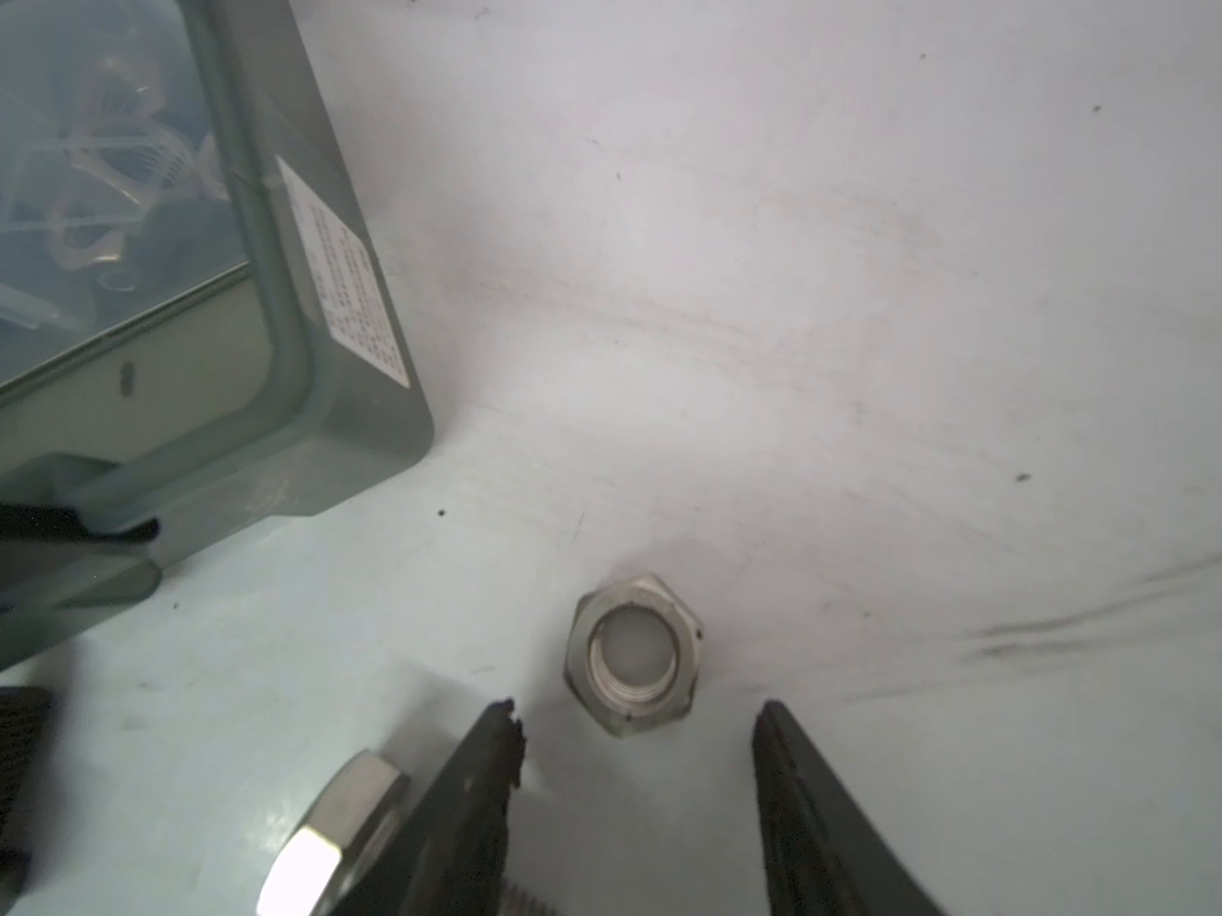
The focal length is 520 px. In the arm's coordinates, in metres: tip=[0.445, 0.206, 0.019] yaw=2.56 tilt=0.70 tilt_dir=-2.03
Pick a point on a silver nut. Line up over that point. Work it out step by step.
Silver nut: pixel (634, 656)
Going straight down, the gripper lands at: (623, 731)
Offset right in the image ≈ 0.001 m
Offset up in the image ≈ 0.011 m
Image right, in the arm's axes = (cos(yaw), sin(yaw)) = (cos(2.56), sin(2.56)) = (-0.836, 0.549)
Image up, in the arm's axes = (-sin(yaw), cos(yaw)) = (-0.549, -0.836)
Move = offset right × image right + offset up × image up = 0.001 × (-0.836, 0.549) + 0.011 × (-0.549, -0.836) = (-0.007, -0.009) m
Target = tip + move = (0.445, 0.206) + (-0.007, -0.009) = (0.438, 0.197) m
Length of the move = √((-0.007)² + (-0.009)²) = 0.011 m
Lined up before moving (within 0.02 m)? 0.011 < 0.02, so yes
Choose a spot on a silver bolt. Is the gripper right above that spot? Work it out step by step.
Silver bolt: pixel (334, 833)
Going straight down, the gripper lands at: (623, 731)
Offset right in the image ≈ -0.045 m
Offset up in the image ≈ -0.010 m
Image right, in the arm's axes = (cos(yaw), sin(yaw)) = (cos(2.56), sin(2.56)) = (-0.836, 0.549)
Image up, in the arm's axes = (-sin(yaw), cos(yaw)) = (-0.549, -0.836)
Move = offset right × image right + offset up × image up = -0.045 × (-0.836, 0.549) + (-0.010) × (-0.549, -0.836) = (0.043, -0.016) m
Target = tip + move = (0.445, 0.206) + (0.043, -0.016) = (0.488, 0.190) m
Length of the move = √(0.043² + (-0.016)²) = 0.046 m
Lined up (within 0.02 m)? 0.046 ≥ 0.02, so no
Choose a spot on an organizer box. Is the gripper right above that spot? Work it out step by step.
Organizer box: pixel (342, 432)
Going straight down, the gripper lands at: (623, 731)
Offset right in the image ≈ -0.042 m
Offset up in the image ≈ 0.047 m
Image right, in the arm's axes = (cos(yaw), sin(yaw)) = (cos(2.56), sin(2.56)) = (-0.836, 0.549)
Image up, in the arm's axes = (-sin(yaw), cos(yaw)) = (-0.549, -0.836)
Move = offset right × image right + offset up × image up = -0.042 × (-0.836, 0.549) + 0.047 × (-0.549, -0.836) = (0.009, -0.062) m
Target = tip + move = (0.445, 0.206) + (0.009, -0.062) = (0.454, 0.144) m
Length of the move = √(0.009² + (-0.062)²) = 0.063 m
Lined up (within 0.02 m)? 0.063 ≥ 0.02, so no
